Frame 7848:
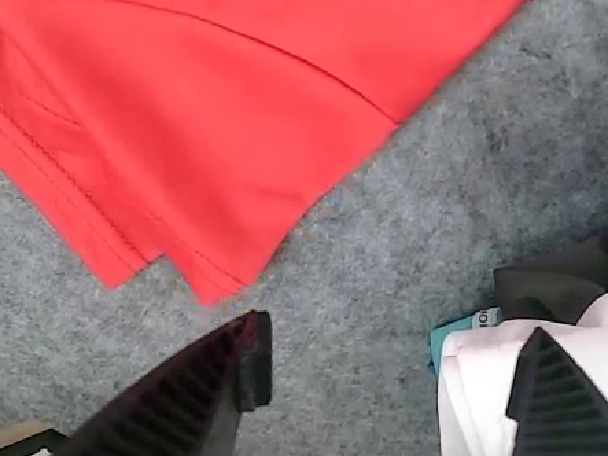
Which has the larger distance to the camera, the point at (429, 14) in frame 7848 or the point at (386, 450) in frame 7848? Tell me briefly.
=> The point at (386, 450) in frame 7848 is further away.
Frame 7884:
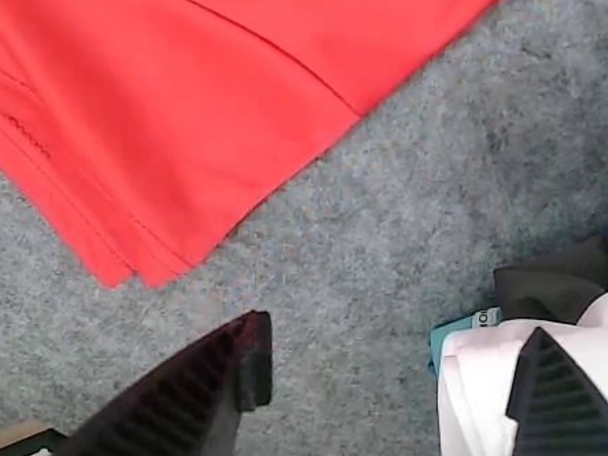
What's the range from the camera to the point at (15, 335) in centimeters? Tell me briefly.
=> The camera is 24.7 cm from the point at (15, 335).
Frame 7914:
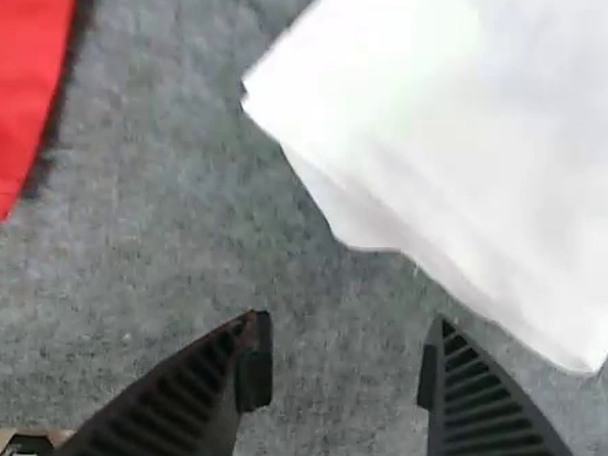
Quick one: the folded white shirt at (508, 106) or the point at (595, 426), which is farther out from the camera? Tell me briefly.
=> The point at (595, 426) is farther.
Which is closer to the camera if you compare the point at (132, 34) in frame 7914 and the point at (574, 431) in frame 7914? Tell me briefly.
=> Closer: the point at (132, 34) in frame 7914
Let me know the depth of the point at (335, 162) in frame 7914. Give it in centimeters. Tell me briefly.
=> About 17.9 cm from the camera.
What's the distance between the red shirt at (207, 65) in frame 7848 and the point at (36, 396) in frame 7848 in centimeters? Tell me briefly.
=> It's about 15.3 cm.
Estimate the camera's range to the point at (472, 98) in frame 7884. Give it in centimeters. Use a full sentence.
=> The camera is 21.8 cm from the point at (472, 98) in frame 7884.
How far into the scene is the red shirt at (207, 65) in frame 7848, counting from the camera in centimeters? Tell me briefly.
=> About 21.2 cm.
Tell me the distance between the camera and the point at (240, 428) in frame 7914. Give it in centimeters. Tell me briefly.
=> The point at (240, 428) in frame 7914 sits about 26.3 cm away.
